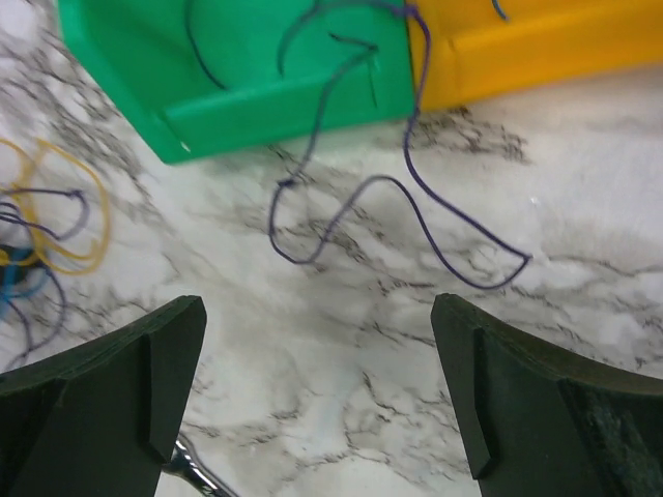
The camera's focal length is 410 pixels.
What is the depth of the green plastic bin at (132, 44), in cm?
16.1
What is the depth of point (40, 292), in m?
0.252
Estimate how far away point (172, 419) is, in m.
0.118
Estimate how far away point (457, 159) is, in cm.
19.6
